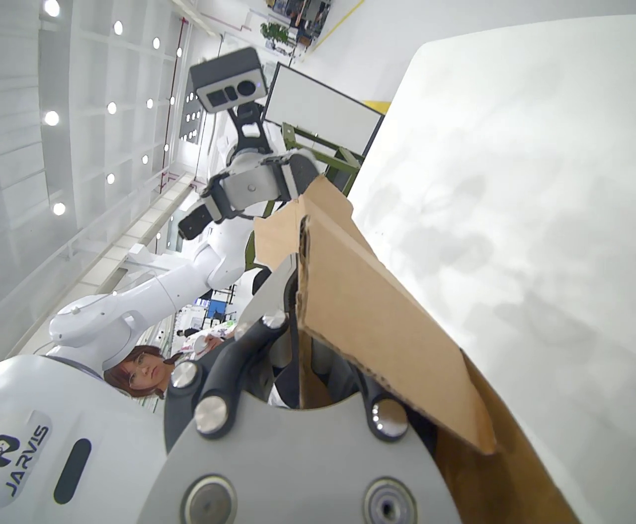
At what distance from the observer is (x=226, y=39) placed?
575.4cm

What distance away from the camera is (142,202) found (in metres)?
6.241

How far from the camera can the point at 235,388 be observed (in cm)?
6.3

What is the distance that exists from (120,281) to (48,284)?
1.277 meters

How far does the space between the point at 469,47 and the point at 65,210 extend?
6.242 metres

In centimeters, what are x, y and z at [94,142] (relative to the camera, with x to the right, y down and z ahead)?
(-425.1, -217.0, 440.9)

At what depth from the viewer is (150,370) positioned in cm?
90.4

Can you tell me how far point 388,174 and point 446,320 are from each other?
310mm

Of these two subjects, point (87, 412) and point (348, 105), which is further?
point (348, 105)

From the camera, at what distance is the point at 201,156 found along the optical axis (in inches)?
258.49

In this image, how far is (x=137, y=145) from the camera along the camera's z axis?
5624mm

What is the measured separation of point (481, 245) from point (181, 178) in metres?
7.949

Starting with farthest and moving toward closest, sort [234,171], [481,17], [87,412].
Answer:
1. [481,17]
2. [87,412]
3. [234,171]

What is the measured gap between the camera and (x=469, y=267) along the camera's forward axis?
27.7 centimetres

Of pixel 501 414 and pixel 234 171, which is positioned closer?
pixel 501 414

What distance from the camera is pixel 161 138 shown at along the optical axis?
6.377 m

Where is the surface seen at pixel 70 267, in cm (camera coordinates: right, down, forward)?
(-492.1, 34.1, 459.0)
